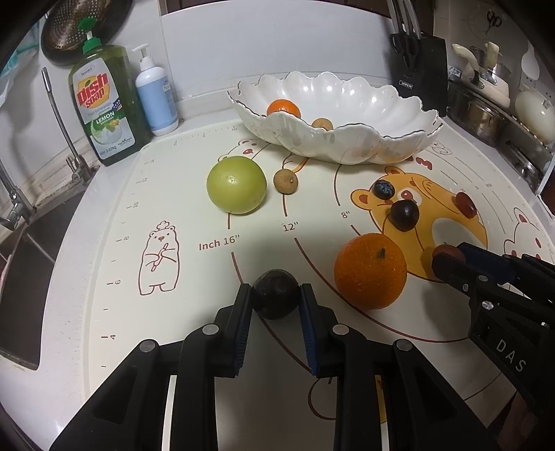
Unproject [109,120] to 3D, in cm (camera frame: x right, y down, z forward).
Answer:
(-26.9, -18.7, 22.9)

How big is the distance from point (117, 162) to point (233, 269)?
1.086ft

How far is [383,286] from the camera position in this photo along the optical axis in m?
0.103

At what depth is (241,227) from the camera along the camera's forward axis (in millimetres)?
175

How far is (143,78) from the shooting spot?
23.2 centimetres

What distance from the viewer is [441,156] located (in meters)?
0.248

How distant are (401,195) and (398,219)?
0.055 m

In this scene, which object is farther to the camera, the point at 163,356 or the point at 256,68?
the point at 256,68

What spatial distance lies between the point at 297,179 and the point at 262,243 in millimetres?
70

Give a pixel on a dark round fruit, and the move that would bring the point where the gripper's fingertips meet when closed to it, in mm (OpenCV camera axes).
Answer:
(276, 294), offset (1, -4, -23)

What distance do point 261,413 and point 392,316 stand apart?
0.103 meters

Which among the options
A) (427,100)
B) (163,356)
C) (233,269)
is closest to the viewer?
(163,356)

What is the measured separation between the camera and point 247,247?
16.2 centimetres

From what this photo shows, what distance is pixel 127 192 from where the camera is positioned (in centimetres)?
22.5

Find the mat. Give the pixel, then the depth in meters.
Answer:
(139, 208), 0.202 meters

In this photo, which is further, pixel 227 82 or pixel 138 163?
pixel 227 82

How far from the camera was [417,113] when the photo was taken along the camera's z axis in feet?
0.737

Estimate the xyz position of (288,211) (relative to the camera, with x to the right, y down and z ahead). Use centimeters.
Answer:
(1.2, -2.1, 18.3)

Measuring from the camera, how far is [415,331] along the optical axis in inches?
4.36
